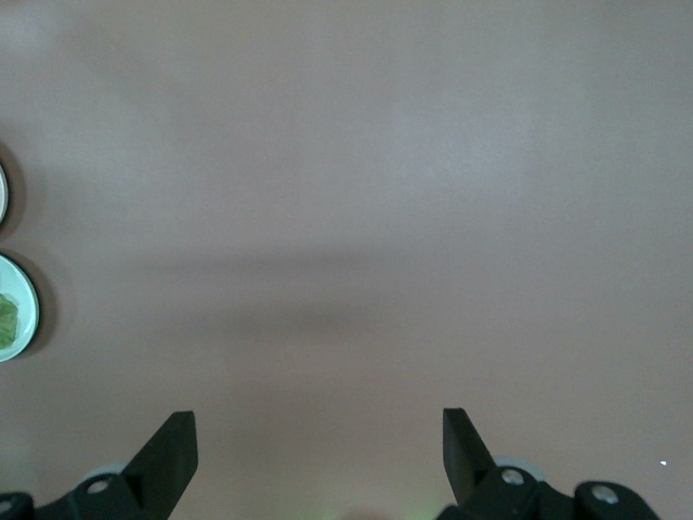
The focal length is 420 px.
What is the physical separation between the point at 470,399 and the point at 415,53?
1.751 ft

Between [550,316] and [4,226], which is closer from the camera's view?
[550,316]

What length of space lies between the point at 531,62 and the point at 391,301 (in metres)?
0.400

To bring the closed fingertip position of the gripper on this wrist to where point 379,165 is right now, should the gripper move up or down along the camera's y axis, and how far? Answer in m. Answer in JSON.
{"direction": "up", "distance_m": 0.204}

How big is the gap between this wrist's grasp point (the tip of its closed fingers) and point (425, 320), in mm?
512

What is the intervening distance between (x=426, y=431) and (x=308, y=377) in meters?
0.213

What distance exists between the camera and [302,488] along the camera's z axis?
0.724 metres

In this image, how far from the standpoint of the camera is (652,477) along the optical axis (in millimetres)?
661

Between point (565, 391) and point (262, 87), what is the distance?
2.173 feet

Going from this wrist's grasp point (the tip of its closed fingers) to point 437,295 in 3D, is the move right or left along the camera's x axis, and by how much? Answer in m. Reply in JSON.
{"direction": "right", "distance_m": 0.148}

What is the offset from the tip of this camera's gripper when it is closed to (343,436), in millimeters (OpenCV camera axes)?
(2, 232, 537)

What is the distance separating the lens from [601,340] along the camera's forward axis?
637 millimetres

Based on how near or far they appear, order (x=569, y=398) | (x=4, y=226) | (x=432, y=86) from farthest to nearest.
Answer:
1. (x=4, y=226)
2. (x=569, y=398)
3. (x=432, y=86)

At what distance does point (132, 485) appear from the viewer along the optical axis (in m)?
0.111

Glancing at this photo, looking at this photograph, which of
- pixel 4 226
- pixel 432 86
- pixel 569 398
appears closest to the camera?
pixel 432 86

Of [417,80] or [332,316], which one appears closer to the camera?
[417,80]

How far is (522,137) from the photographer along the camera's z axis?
60.3 cm

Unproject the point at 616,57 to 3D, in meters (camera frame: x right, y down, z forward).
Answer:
(0.371, -0.282, 0.575)

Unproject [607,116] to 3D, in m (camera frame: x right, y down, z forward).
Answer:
(0.366, -0.206, 0.587)

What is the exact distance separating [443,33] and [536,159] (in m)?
0.225

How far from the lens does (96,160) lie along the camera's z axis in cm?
66.7

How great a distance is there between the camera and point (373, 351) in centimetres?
67.3

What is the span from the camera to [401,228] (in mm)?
639

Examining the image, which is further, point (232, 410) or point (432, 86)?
point (232, 410)

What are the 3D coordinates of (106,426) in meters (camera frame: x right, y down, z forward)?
(-0.434, 0.294, 0.743)

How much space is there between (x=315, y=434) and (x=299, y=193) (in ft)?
1.320

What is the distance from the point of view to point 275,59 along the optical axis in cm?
61.7
